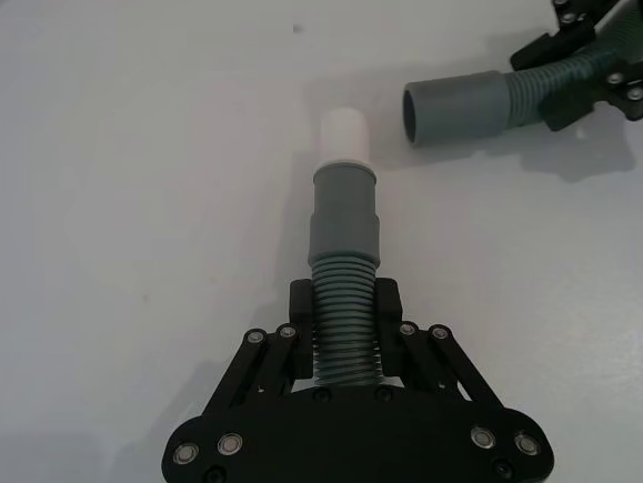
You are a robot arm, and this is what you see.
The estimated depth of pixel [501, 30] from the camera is 20.4 centimeters.
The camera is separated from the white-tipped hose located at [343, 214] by 15.4 centimeters.
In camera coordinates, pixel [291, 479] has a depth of 8.8 centimeters.
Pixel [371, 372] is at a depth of 14.4 centimeters.
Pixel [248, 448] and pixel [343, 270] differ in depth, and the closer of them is pixel [248, 448].
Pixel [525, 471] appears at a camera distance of 8.8 centimeters.
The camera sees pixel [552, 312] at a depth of 15.2 centimeters.
